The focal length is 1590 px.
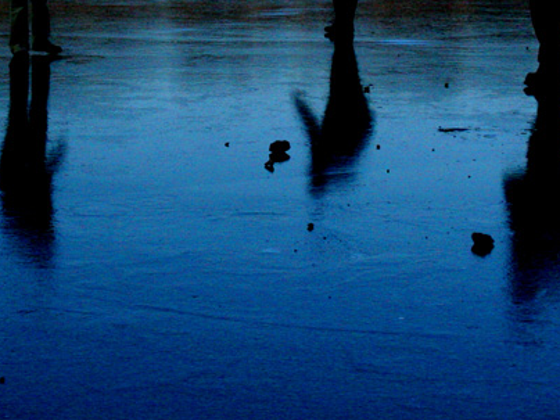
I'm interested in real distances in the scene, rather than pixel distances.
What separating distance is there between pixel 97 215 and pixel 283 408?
283 cm

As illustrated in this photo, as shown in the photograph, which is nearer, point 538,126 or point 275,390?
point 275,390

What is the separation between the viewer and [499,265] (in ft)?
21.7

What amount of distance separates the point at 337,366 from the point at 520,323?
883mm

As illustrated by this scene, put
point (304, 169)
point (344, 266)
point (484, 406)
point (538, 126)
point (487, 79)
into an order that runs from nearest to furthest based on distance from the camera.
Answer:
point (484, 406) → point (344, 266) → point (304, 169) → point (538, 126) → point (487, 79)

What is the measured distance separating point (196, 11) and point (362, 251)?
12282 millimetres

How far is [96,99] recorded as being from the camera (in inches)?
450

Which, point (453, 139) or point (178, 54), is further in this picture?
point (178, 54)

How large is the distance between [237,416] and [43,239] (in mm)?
2427

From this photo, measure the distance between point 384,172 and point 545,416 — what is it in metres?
3.98

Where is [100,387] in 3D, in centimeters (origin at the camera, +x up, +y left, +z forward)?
(-55, 56, 494)

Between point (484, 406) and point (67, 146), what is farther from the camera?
point (67, 146)

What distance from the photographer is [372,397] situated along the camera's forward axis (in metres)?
4.91

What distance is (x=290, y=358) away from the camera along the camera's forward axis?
529 centimetres

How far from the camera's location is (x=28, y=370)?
5.09 metres

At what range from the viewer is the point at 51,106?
36.3ft

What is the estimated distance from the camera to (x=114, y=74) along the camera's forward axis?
12884 mm

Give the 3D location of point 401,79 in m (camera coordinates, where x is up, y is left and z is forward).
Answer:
(1.03, -0.96, 12.67)

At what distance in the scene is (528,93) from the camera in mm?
11841

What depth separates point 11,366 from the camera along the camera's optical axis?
16.8 ft

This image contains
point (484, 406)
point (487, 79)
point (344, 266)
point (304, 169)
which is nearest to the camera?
point (484, 406)

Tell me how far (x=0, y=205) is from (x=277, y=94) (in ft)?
14.3

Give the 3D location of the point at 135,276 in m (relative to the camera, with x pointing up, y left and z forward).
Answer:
(-0.26, 0.57, 6.29)
